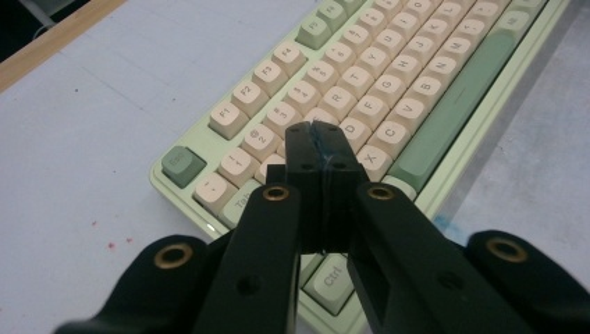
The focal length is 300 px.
Prompt: Using depth, how far is the spot at pixel (387, 48) from the spot at pixel (405, 86)?
Response: roughly 3 cm

Prompt: Looking at this photo, is the spot at pixel (445, 96) or the spot at pixel (124, 102) farther from where the picture was taken?
Response: The spot at pixel (124, 102) is deeper.

Prompt: Report the depth value at the spot at pixel (405, 86).
Response: The camera is 18 cm from the spot at pixel (405, 86).

Prompt: In terms of distance to the camera, which is greater: the spot at pixel (497, 273) or the spot at pixel (387, 48)?
Response: It's the spot at pixel (387, 48).

Prompt: Where along the depth axis is the spot at pixel (484, 27), counting from the camera?
Response: Somewhere near 19 cm.

